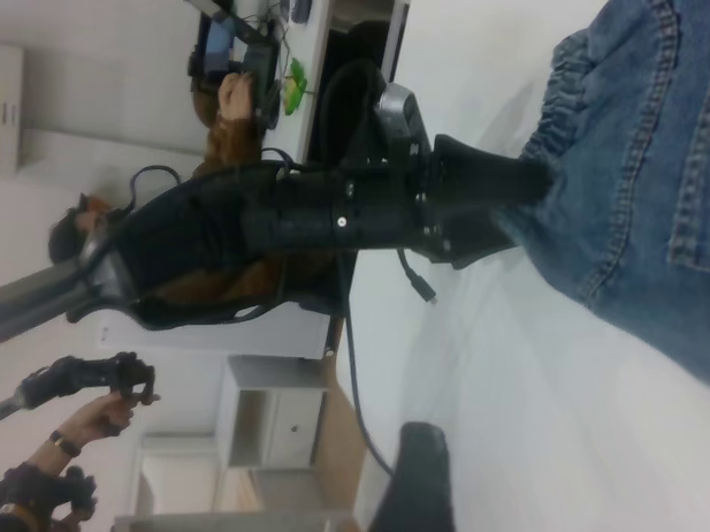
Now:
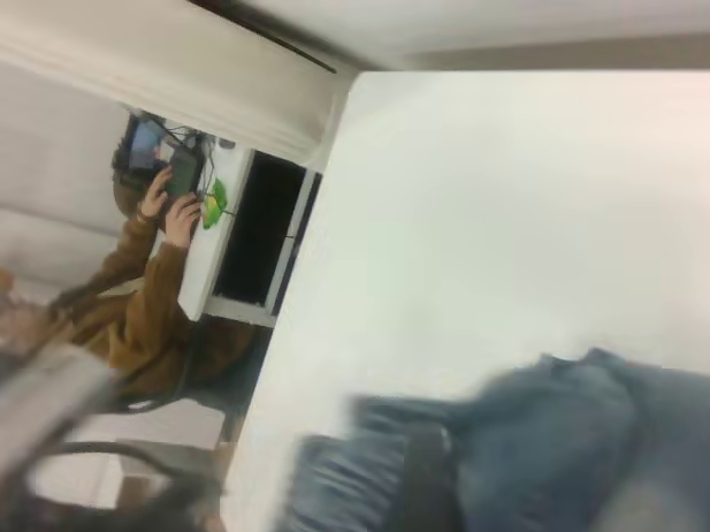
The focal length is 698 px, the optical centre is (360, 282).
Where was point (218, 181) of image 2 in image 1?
[294, 60]
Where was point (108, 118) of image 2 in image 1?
[178, 31]
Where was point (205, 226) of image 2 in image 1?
[287, 112]
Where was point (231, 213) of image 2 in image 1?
[312, 92]
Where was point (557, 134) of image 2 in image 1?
out of view
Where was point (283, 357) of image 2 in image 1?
hidden
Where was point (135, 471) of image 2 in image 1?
[250, 385]
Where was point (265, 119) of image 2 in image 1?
out of view
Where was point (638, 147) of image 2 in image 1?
out of view
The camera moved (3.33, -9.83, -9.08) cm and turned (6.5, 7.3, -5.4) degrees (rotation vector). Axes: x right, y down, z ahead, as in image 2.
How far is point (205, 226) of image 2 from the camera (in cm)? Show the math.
Same point in image 1: (287, 112)
Lens distortion: small
With the camera's turn undone = (287, 112) rotated by (-6.5, -7.3, 5.4) degrees = (211, 181)
Disparity in y = 181 - 226 = -45 px
Pixels from centre = 181 - 282 = -101 px
Depth = (focal length · move down - pixels from centre · move ahead) / disparity = (698 · (-9.83) - (-101) · (-9.08)) / (-45) = (-6861.34 - 917.08) / (-45) = -7778.42 / (-45) = 172.9 cm
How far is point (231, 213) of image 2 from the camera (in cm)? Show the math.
Same point in image 1: (312, 92)
Lens distortion: small
With the camera's turn undone = (312, 92) rotated by (-6.5, -7.3, 5.4) degrees = (238, 165)
Disparity in y = 165 - 213 = -48 px
Pixels from centre = 165 - 282 = -117 px
Depth = (focal length · move down - pixels from centre · move ahead) / disparity = (698 · (-9.83) - (-117) · (-9.08)) / (-48) = (-6861.34 - 1062.36) / (-48) = -7923.7 / (-48) = 165.1 cm
